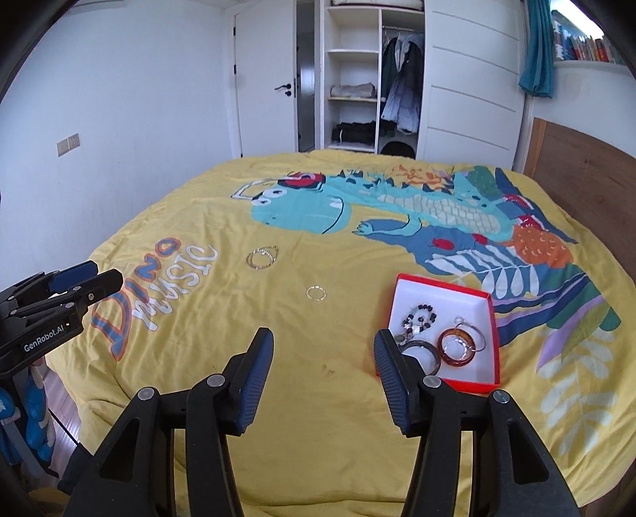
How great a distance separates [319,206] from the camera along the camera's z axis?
0.76 metres

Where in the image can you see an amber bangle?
[457, 350]

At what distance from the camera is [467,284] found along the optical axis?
0.48 metres

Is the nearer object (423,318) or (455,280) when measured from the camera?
(423,318)

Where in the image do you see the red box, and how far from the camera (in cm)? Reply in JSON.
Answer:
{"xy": [489, 319], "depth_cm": 38.0}

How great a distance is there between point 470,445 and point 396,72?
1870 millimetres

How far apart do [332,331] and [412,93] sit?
1592 mm

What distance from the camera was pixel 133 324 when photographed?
15.07 inches

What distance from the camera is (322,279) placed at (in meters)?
0.51

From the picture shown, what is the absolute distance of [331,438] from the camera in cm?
26.8

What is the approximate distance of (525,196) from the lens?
712mm

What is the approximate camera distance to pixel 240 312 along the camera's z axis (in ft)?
1.44

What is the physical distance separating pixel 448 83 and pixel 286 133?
4.372ft

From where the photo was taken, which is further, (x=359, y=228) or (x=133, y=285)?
(x=359, y=228)

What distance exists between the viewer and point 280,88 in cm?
155.1

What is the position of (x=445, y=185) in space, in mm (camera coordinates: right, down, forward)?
(525, -371, 915)

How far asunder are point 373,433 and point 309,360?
151 mm

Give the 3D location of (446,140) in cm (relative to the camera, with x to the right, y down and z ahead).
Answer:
(81.0, -85.7, 129.8)

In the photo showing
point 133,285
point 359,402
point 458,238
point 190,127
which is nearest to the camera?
point 359,402

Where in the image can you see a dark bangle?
[427, 354]
